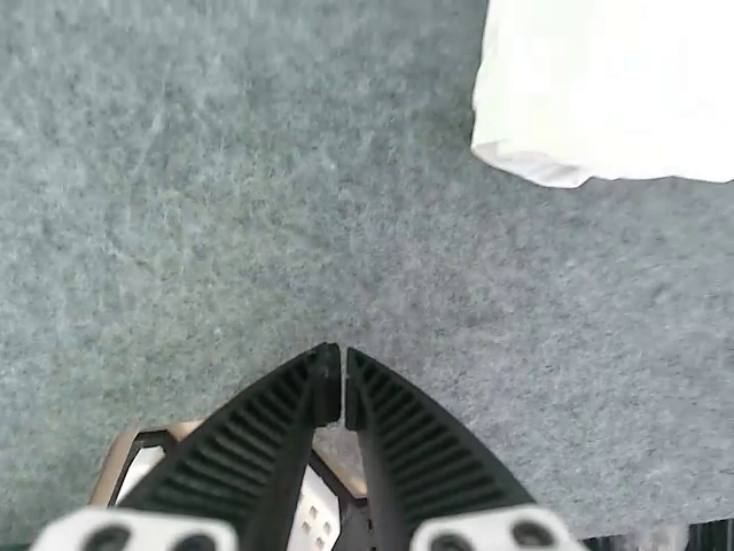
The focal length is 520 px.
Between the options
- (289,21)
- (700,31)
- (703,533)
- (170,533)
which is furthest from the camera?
(703,533)

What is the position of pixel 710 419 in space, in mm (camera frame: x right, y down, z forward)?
(174, 75, 272)

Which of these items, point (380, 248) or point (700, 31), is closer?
point (700, 31)

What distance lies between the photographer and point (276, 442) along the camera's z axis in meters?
0.097

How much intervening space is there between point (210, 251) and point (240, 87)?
6.9 centimetres

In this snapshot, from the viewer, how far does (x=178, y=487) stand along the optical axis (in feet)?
0.271

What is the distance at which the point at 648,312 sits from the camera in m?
0.253

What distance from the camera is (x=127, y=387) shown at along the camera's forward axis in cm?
23.5

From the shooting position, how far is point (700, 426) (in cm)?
27.2

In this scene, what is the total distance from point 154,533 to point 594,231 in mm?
221

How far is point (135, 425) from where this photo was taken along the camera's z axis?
0.239 metres

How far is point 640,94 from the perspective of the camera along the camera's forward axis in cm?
18.7

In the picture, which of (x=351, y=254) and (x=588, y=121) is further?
(x=351, y=254)

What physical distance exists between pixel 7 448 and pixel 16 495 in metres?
0.025

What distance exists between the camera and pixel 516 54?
0.184 metres

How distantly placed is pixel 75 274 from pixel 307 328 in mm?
101

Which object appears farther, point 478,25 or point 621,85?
point 478,25

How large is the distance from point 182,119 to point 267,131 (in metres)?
0.034

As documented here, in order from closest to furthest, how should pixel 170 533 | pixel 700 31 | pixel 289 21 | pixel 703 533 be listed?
pixel 170 533, pixel 700 31, pixel 289 21, pixel 703 533

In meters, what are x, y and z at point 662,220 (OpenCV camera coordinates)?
(0.133, -0.026, 0.242)

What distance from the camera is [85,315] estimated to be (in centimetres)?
22.6

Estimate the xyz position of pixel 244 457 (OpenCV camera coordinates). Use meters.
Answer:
(-0.024, 0.032, 0.092)

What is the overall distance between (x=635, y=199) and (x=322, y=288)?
0.149 m
